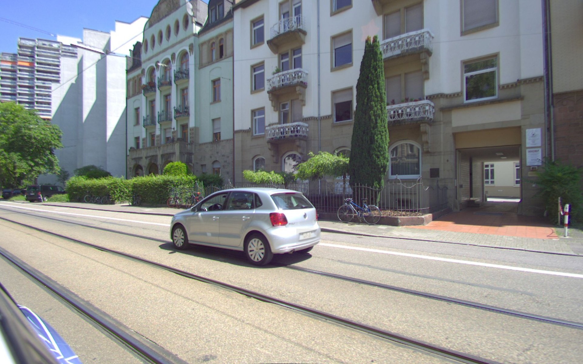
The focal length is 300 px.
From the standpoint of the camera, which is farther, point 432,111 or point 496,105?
point 432,111

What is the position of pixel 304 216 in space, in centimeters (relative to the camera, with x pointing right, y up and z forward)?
(28, -57, 506)

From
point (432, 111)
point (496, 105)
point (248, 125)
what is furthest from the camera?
point (248, 125)

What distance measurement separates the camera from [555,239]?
826 centimetres

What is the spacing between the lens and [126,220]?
565 inches

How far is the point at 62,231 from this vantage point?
34.8ft

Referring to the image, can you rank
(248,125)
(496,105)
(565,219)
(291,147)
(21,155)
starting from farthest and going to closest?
(21,155) > (248,125) > (291,147) > (496,105) > (565,219)

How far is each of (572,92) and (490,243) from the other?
909cm

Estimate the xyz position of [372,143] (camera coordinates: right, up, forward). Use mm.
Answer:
(3381, 1467, 11992)

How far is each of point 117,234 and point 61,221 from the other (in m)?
6.33

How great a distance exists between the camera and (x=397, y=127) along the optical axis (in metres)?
15.8

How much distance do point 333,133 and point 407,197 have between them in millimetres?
6134

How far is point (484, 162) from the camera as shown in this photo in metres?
24.9

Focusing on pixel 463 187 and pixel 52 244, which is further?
pixel 463 187

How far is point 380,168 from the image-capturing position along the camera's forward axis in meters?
11.9

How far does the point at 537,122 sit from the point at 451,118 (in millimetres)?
3313

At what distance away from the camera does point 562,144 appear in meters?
12.6

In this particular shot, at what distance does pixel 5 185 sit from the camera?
7481 cm

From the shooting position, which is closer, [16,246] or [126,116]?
[16,246]

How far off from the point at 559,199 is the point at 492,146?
4.92 meters

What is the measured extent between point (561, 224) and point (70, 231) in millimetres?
16603

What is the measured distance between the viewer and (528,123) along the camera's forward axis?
1309cm

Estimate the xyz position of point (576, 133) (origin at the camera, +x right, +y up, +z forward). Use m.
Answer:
(11.77, 1.89, 12.32)
